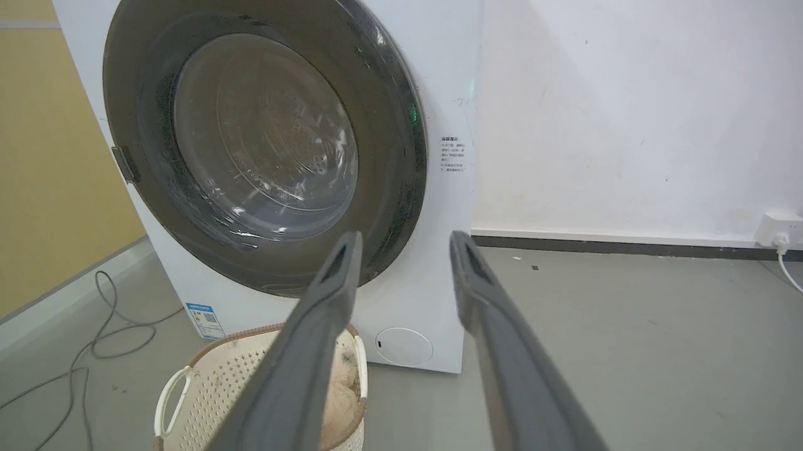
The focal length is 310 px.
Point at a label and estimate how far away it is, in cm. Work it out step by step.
Position in the image: (453, 148)
Edge pixels: (452, 136), (452, 172)
Apparent size = 172 - 136 = 36 px
Physical size ~ 4.7 cm
Depth = focal length * physical size / apparent size = 310 * 4.7 / 36 = 40.5 cm
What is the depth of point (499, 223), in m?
1.025
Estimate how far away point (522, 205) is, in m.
0.979
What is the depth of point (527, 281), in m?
0.904
